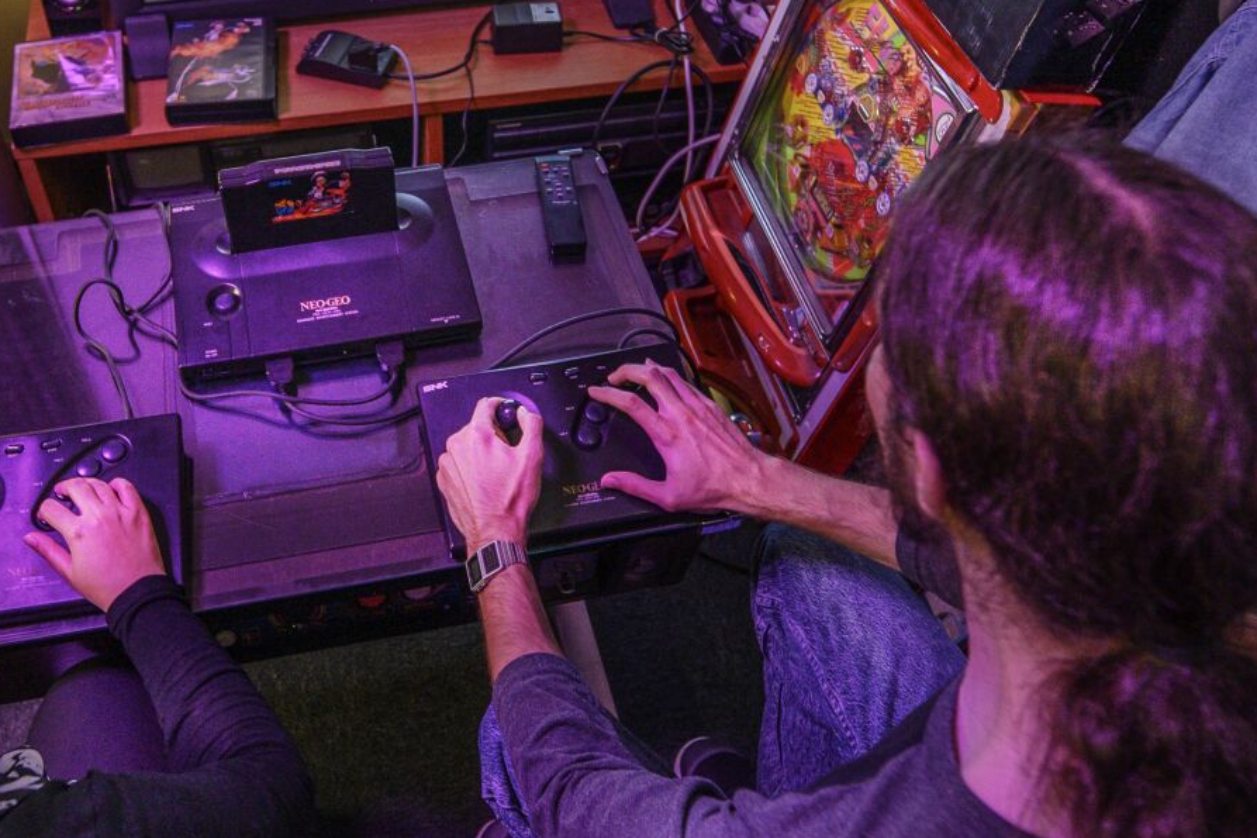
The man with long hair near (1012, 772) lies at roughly 810 mm from the camera.
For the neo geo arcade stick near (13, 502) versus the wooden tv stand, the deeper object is the wooden tv stand.
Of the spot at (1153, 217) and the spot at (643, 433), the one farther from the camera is the spot at (643, 433).
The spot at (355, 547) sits 1179 mm from the camera.
